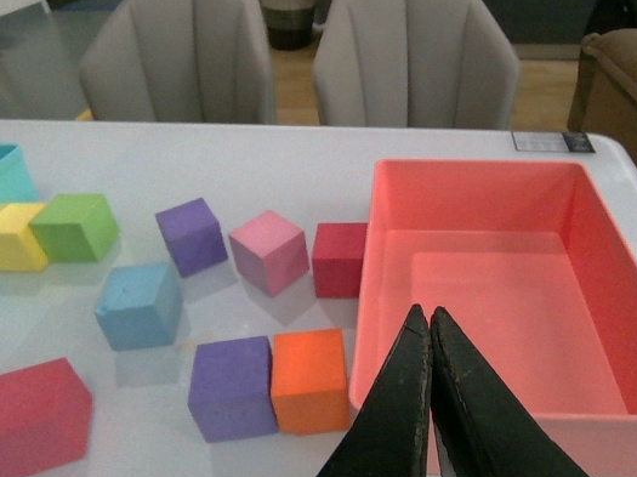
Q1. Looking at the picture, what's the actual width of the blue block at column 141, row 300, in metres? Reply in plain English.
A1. The estimated width of the blue block at column 141, row 300 is 0.081 metres.

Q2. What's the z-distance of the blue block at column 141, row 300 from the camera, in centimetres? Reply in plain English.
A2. Seen from the camera, the blue block at column 141, row 300 lies at a depth of 45.4 centimetres.

